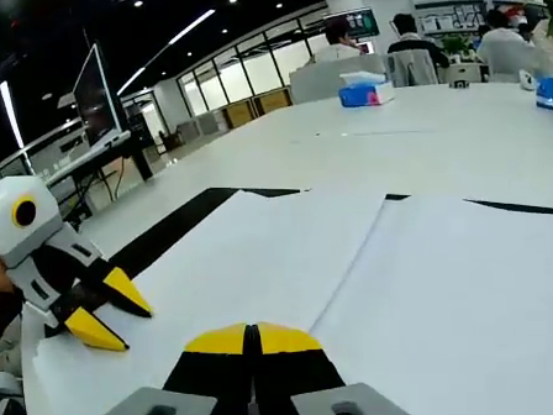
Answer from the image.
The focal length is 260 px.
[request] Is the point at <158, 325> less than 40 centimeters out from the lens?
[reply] Yes.
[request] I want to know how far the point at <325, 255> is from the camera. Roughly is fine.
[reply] It's roughly 18 centimeters from the lens.
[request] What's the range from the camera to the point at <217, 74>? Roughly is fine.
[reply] It's about 525 centimeters away.
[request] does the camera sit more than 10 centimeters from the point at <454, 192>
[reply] Yes.
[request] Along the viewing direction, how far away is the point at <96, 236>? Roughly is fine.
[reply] It's about 41 centimeters away.
